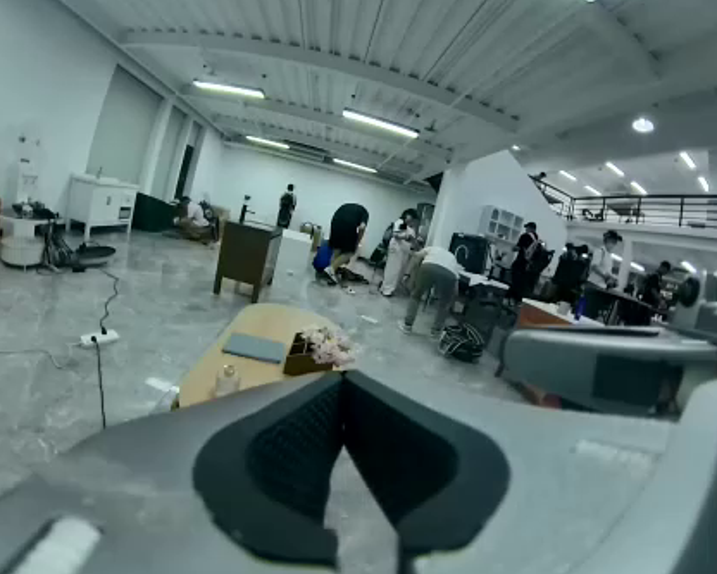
Distance of pixel (388, 340) relative to pixel (433, 47), in m?
Answer: 2.77
how about the container seen at (228, 376), is it farther than 0.3 metres from the camera
True or false?
Answer: true
does pixel (528, 190) sit further than 2.2 metres away from the lens
True or false?
Answer: true
